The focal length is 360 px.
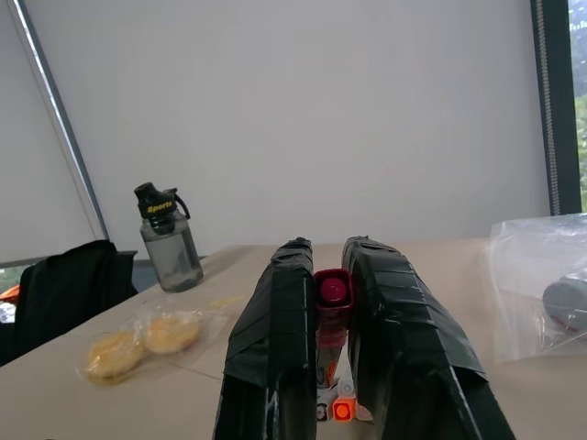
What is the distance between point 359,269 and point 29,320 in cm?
104.7

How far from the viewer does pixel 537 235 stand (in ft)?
1.139

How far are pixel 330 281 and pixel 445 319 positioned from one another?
25mm

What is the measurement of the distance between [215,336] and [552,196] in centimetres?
53.3

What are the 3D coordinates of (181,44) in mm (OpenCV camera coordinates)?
(-248, -401, 813)

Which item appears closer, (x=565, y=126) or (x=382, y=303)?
(x=382, y=303)

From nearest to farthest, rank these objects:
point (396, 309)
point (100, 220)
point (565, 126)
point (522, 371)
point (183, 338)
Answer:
1. point (396, 309)
2. point (522, 371)
3. point (183, 338)
4. point (565, 126)
5. point (100, 220)

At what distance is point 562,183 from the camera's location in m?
0.541

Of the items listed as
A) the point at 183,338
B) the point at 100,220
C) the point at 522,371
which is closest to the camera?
the point at 522,371

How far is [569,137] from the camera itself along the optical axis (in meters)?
0.527

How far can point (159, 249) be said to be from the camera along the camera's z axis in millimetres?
605

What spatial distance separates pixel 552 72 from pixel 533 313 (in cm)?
43.6

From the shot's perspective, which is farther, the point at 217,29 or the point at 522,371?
the point at 217,29

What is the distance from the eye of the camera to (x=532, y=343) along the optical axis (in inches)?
10.92

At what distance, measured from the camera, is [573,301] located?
0.261m

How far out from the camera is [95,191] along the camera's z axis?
1.122 meters

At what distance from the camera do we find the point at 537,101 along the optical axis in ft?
1.773

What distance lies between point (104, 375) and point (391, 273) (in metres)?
0.402

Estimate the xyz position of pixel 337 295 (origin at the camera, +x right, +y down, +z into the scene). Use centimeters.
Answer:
(1.0, 1.6, 7.7)

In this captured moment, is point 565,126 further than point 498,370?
Yes

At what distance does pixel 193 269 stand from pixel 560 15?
0.676m

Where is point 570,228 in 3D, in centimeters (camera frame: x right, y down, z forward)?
(26.8, 0.8, 34.3)

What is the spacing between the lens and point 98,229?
1161 mm
